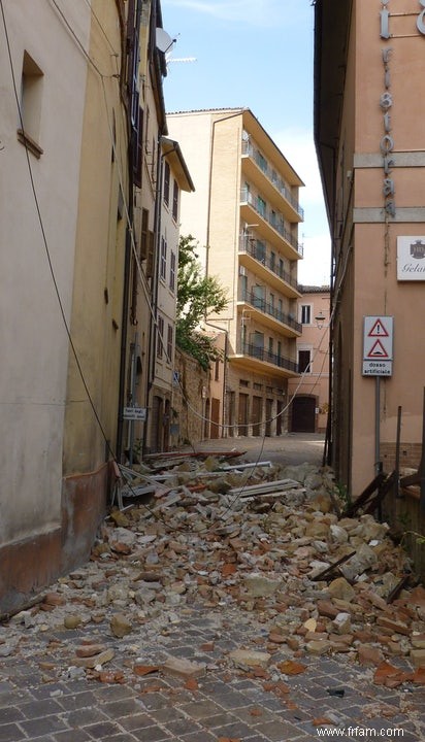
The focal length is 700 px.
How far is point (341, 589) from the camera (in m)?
6.293
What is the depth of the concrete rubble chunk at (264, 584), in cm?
657.8
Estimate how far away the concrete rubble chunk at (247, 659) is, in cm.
478.1
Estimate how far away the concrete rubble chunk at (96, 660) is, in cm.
461.3
